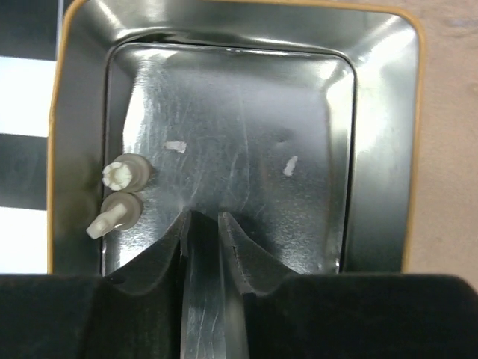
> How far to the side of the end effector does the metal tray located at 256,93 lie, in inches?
About 0.9 inches to the right.
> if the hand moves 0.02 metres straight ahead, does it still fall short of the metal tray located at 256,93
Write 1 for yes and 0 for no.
1
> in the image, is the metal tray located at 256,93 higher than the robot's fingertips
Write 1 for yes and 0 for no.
1.
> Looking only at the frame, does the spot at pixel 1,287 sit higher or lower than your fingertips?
The spot at pixel 1,287 is lower in the frame.
